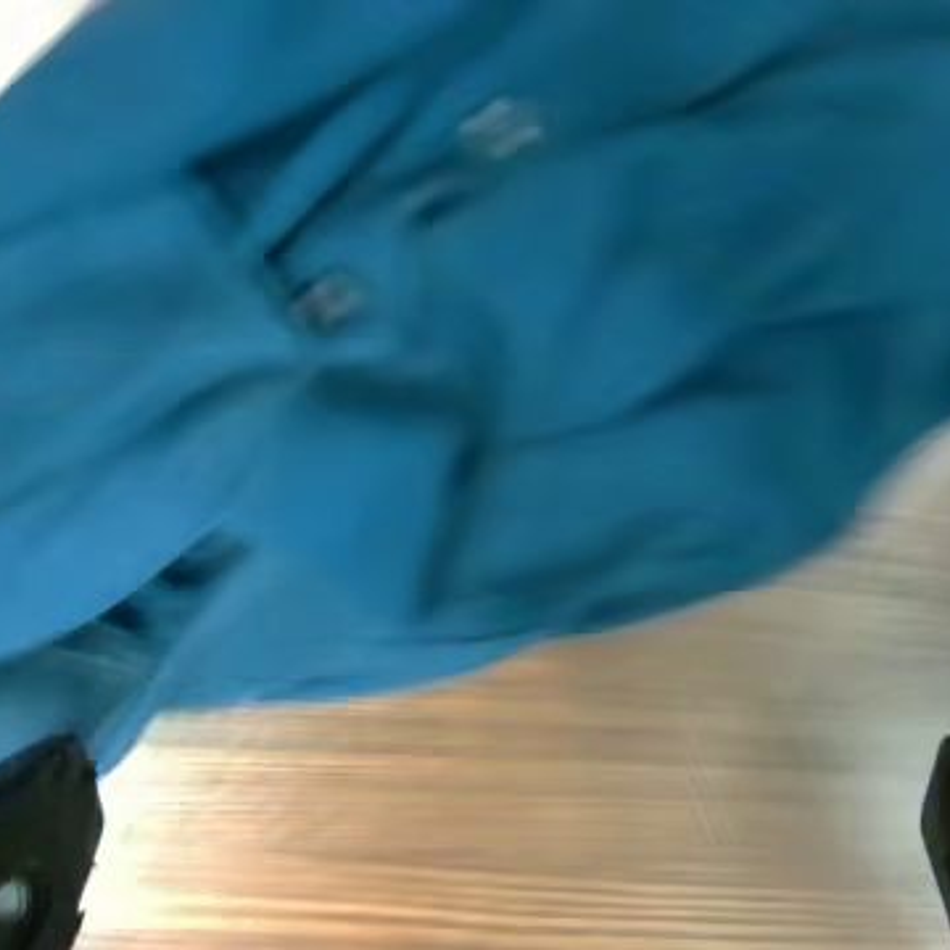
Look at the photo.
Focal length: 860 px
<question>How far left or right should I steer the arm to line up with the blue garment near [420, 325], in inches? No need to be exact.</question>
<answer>1 in left</answer>
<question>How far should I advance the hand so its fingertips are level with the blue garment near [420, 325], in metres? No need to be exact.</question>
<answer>0.13 m</answer>
